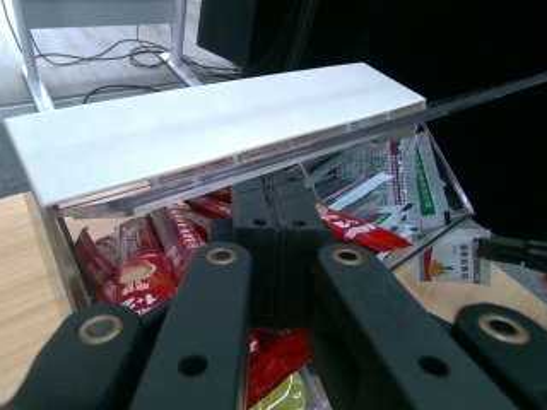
What's the distance from my viewpoint to pixel 267,152, in cm? A rough figure will do.
=> 20
What's the camera depth reading for pixel 505,243, in cm? A rough figure will do.
=> 42
please estimate depth for pixel 344,96
In cm, please. A rough figure will do.
=> 26
Give me the direct distance from pixel 267,152 to pixel 289,94. In cm, please. A rough figure will do.
=> 6
Of pixel 168,366 and pixel 41,36, which has the smaller depth?
=> pixel 168,366
From the camera, how far is pixel 344,93, in cm? A rough figure will do.
=> 26
From this vantage point, how far off is pixel 289,94, in cm? A rough figure will do.
=> 24
